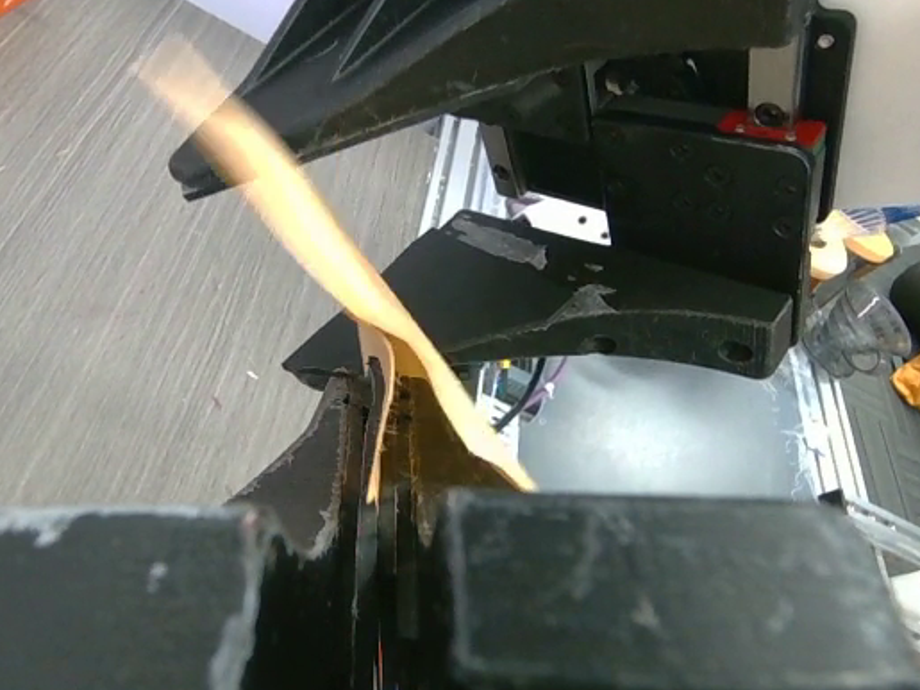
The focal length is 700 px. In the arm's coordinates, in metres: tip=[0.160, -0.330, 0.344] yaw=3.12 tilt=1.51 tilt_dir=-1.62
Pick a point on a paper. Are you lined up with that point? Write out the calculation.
Paper: pixel (243, 147)
Spot straight below the gripper: (382, 388)
Offset right in the picture ≈ -0.041 m
Offset up in the picture ≈ 0.031 m
Picture right, in the arm's axes = (cos(yaw), sin(yaw)) = (cos(3.12), sin(3.12)) = (-1.000, 0.022)
Picture up, in the arm's axes = (-sin(yaw), cos(yaw)) = (-0.022, -1.000)
Move = offset right * picture right + offset up * picture up = -0.041 * (-1.000, 0.022) + 0.031 * (-0.022, -1.000) = (0.040, -0.032) m
Goal = tip + move = (0.160, -0.330) + (0.040, -0.032) = (0.200, -0.362) m
Distance to move = sqrt(0.040^2 + (-0.032)^2) = 0.051 m
Lined up (within 0.02 m)? 0.051 >= 0.02, so no
